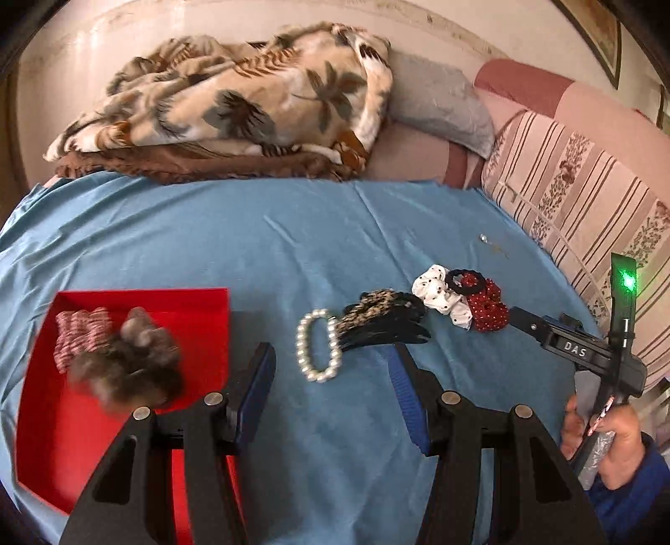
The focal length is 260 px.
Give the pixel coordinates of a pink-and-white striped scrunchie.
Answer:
[78,333]

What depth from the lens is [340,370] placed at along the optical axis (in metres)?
0.235

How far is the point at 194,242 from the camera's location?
320 millimetres

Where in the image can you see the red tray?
(77, 437)

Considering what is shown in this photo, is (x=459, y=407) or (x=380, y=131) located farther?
(x=380, y=131)

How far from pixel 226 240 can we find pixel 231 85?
32.3 centimetres

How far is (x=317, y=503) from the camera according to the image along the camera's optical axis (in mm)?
140

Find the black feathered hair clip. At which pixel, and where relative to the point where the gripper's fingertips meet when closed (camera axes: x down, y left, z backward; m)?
(384, 322), offset (0.005, -0.050, -0.115)

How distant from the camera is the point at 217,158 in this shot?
0.439 metres

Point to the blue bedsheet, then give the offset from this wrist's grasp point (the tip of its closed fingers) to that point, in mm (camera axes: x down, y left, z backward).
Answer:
[260,246], offset (-82, 98, -207)

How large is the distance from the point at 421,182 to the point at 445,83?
1.058 feet

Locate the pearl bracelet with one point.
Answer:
[319,346]

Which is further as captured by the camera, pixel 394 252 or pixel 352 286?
pixel 394 252

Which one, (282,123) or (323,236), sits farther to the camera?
(282,123)

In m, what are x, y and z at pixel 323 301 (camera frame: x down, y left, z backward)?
(0.023, 0.011, -0.293)

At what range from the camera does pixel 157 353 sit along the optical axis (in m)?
0.166

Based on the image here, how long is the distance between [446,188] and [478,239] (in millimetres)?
242

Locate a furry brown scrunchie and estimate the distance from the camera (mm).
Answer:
(129,367), 138 mm

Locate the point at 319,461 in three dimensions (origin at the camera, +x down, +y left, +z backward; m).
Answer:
(0.142, 0.011, -0.168)

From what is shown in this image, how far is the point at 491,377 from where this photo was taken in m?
0.248

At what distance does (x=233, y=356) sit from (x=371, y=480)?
16.6cm

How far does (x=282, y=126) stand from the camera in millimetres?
421

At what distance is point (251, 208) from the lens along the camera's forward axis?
40.2cm
